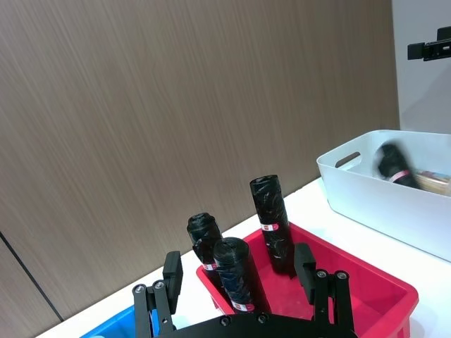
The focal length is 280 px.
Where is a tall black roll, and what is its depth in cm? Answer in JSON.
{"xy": [237, 270], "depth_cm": 29.1}
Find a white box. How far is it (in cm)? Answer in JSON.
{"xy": [411, 215], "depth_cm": 40.5}
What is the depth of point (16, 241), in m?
0.461
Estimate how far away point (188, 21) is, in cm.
52.2
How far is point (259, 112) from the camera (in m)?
0.630
